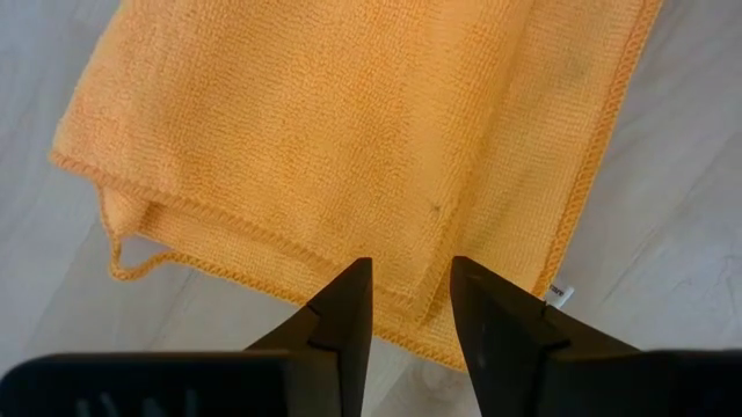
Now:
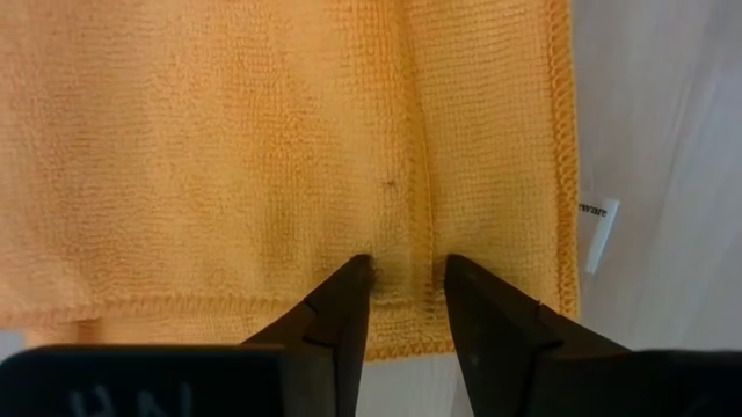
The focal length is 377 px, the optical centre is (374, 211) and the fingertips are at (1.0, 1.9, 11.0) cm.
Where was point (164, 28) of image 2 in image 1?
[326, 24]
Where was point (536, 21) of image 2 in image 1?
[580, 147]
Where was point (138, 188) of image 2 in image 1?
[249, 126]
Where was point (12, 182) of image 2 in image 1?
[169, 83]
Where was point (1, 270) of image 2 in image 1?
[129, 144]
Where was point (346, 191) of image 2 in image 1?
[402, 200]
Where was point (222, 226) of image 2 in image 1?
[299, 183]
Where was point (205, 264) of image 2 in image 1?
[272, 204]
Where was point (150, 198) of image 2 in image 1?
[254, 137]
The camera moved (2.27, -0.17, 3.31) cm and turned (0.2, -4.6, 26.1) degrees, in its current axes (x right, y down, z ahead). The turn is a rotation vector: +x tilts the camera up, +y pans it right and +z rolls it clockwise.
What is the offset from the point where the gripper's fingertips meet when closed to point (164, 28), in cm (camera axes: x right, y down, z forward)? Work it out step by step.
Same point in image 1: (326, 24)
Lens distortion: small
Without the rotation = (326, 24) rotated by (-0.2, 4.6, -26.1) degrees = (280, 61)
Parallax in x = 280 - 164 = 116 px
Pixels from centre = 280 - 374 = -94 px
Depth = (focal length * move right - pixels from centre * move ahead) / parallax = (377 * 2.27 - (-94) * 3.31) / 116 = (855.79 - (-311.14)) / 116 = 1166.93 / 116 = 10.1 cm
Right of the camera = (x - centre x) * depth / focal length = (164 - 374) * 10.1 / 377 = -5.6 cm
Down from the camera = (y - centre y) * depth / focal length = (28 - 211) * 10.1 / 377 = -4.9 cm
Offset = (right, down, depth) - fingertips = (-5.6, -4.9, 10.1) - (1.0, 1.9, 11.0) = (-6.6, -6.8, -0.9) cm
Would closing now pinch that exact spot? no
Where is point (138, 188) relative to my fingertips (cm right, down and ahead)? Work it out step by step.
Same point in image 1: (249, 126)
Lens distortion: small
Without the rotation = (249, 126) rotated by (-0.2, 4.6, -26.1) degrees = (257, 185)
Parallax in x = 257 - 138 = 119 px
Pixels from centre = 257 - 374 = -117 px
Depth = (focal length * move right - pixels from centre * move ahead) / parallax = (377 * 2.27 - (-117) * 3.31) / 119 = (855.79 - (-387.27)) / 119 = 1243.06 / 119 = 10.4 cm
Right of the camera = (x - centre x) * depth / focal length = (138 - 374) * 10.4 / 377 = -6.5 cm
Down from the camera = (y - centre y) * depth / focal length = (188 - 211) * 10.4 / 377 = -0.6 cm
Offset = (right, down, depth) - fingertips = (-6.5, -0.6, 10.4) - (1.0, 1.9, 11.0) = (-7.5, -2.5, -0.6) cm
Would closing now pinch that exact spot? no
